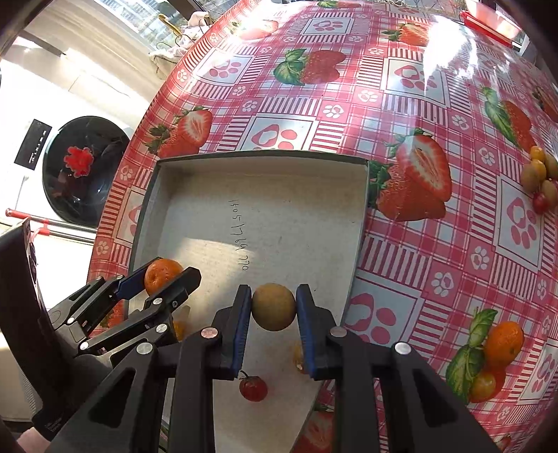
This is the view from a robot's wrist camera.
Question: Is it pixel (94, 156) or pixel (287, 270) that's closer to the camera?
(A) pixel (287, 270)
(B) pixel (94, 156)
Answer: (A) pixel (287, 270)

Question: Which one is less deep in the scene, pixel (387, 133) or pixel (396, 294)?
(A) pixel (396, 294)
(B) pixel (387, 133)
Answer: (A) pixel (396, 294)

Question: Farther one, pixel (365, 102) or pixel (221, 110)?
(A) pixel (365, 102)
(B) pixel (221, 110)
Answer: (B) pixel (221, 110)

